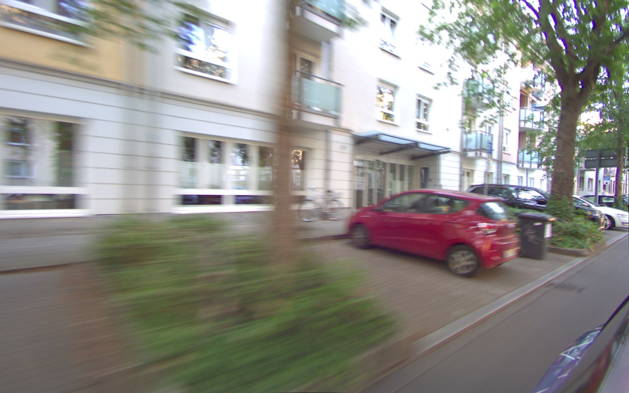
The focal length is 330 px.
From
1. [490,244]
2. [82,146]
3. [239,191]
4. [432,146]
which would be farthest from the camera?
[432,146]

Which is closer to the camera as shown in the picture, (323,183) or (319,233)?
(319,233)

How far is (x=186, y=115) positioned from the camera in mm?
8168

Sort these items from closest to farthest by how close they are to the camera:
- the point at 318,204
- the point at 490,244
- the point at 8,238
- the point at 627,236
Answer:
the point at 490,244 → the point at 8,238 → the point at 318,204 → the point at 627,236

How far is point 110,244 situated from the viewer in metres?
3.85

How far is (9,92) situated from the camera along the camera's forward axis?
19.9ft

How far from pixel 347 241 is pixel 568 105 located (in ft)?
24.7

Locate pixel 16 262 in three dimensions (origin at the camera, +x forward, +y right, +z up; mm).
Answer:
(4624, -4174, -960)

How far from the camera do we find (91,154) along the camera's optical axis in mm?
6914

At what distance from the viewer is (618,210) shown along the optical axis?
46.7ft

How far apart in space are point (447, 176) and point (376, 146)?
4620mm

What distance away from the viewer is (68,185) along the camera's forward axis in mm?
6849

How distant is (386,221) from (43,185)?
278 inches

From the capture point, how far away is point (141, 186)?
24.8 feet

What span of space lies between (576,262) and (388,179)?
908 cm

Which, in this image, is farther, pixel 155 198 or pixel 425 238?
pixel 155 198

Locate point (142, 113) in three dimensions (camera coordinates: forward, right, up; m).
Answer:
(7.51, -3.87, 1.77)

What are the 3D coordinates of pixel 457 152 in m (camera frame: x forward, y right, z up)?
(17.43, 7.89, 2.08)

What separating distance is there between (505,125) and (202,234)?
22.6m

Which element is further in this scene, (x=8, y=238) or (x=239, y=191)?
(x=239, y=191)

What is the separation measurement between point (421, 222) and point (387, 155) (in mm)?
9656

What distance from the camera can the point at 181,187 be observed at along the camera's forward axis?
8.37 m

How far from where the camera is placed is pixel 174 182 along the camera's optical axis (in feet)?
26.3
